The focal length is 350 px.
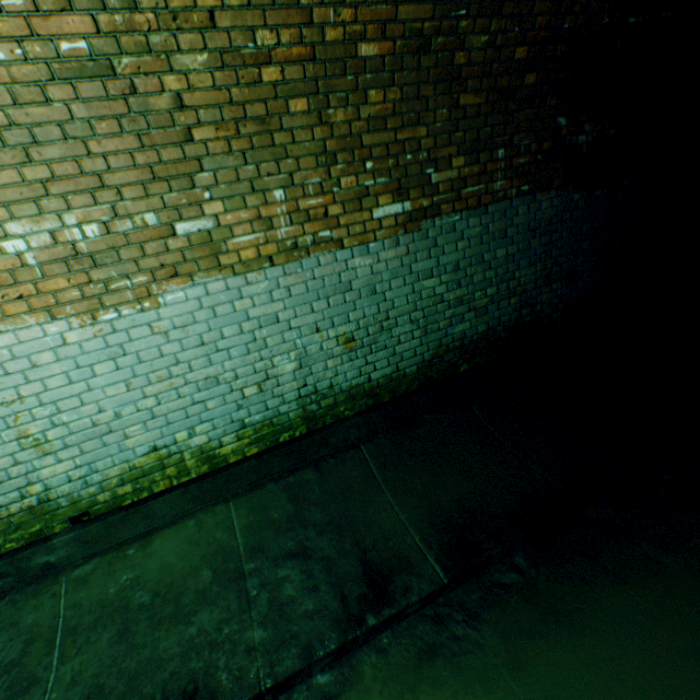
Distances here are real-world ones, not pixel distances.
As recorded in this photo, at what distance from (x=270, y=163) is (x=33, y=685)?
3.80 meters

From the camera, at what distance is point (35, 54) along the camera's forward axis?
6.19 feet

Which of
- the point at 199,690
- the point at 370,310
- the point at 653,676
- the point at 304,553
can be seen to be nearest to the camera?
the point at 653,676

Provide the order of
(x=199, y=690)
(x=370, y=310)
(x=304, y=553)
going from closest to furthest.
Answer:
(x=199, y=690), (x=304, y=553), (x=370, y=310)

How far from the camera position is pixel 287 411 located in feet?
10.6

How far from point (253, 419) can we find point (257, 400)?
0.18 metres

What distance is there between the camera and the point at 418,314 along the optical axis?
3.49 meters

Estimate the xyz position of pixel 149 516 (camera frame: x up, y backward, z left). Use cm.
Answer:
(-138, -289, 166)

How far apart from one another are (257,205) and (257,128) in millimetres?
505

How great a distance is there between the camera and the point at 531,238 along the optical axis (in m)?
3.77

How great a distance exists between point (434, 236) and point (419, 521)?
2.52 meters

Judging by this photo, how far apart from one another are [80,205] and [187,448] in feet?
6.41

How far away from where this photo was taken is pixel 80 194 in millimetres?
2254

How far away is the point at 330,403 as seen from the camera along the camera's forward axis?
3.38 metres

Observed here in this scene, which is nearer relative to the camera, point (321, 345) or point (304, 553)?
point (304, 553)

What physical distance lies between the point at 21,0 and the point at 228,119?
1050 mm

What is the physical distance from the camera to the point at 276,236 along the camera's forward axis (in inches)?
110

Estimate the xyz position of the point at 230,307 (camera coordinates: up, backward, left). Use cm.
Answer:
(34, -282, 96)

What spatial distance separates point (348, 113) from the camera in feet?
8.79

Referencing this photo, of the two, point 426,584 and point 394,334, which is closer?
point 426,584

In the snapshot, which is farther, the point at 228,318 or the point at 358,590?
the point at 228,318

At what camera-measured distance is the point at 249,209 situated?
2.67 m

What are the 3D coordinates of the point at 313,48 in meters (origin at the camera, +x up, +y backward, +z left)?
(2.04, -2.37, 0.25)
